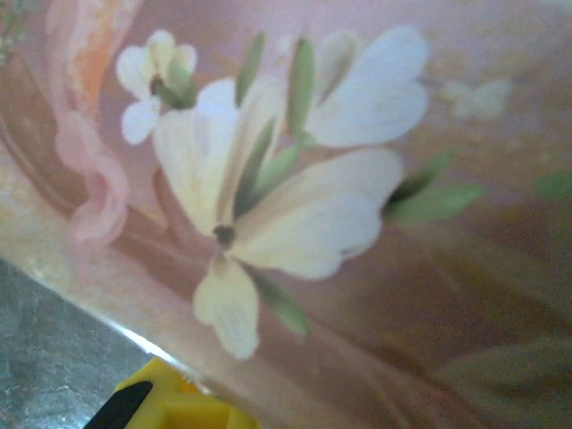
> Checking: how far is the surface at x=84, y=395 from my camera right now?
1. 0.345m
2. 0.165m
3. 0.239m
2.
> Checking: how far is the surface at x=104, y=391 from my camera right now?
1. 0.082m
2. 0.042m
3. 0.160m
3.
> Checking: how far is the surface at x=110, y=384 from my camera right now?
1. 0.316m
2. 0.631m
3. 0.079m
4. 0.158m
4.
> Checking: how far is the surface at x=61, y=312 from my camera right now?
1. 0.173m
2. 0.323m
1.
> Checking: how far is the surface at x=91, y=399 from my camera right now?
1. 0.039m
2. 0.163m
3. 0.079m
2.
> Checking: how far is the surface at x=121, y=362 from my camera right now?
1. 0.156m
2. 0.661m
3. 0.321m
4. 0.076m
1.
